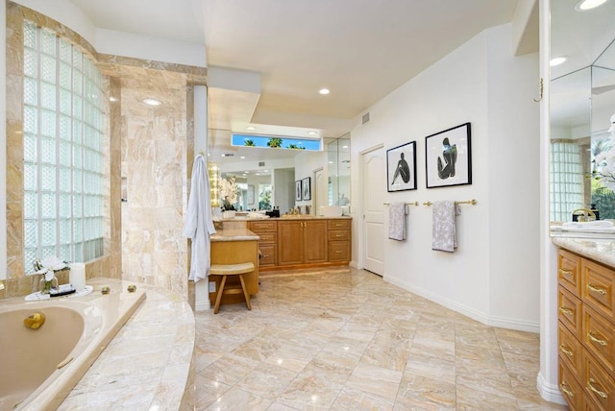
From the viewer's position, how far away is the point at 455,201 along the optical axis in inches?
112

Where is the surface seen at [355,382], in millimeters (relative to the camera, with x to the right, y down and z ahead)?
(285, 1063, 1729)

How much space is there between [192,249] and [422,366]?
2239 mm

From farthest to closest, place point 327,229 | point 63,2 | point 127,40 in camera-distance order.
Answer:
point 327,229
point 127,40
point 63,2

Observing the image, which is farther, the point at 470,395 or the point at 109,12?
the point at 109,12

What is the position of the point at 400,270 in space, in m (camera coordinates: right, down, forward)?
(1.22, 0.85, 3.78)

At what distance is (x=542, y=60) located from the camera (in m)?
1.65

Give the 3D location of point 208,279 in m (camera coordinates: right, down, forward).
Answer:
(-1.06, 0.79, 3.07)

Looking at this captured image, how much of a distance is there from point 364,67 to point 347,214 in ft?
9.13

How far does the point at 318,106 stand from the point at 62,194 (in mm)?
3479

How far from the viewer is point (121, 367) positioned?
1.01 m

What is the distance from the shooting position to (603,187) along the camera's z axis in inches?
61.0

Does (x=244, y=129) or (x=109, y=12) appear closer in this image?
(x=109, y=12)

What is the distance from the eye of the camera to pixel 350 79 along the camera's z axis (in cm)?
355

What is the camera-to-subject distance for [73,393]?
873 millimetres

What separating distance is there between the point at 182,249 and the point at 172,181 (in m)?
0.74

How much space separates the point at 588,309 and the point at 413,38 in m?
2.49

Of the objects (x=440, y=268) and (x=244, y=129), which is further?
(x=244, y=129)

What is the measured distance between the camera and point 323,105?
4492 millimetres

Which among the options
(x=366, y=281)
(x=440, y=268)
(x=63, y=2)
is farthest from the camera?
(x=366, y=281)

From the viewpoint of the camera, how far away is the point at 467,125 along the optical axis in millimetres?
2699

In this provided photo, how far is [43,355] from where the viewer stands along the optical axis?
1.48 metres

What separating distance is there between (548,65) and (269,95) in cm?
321
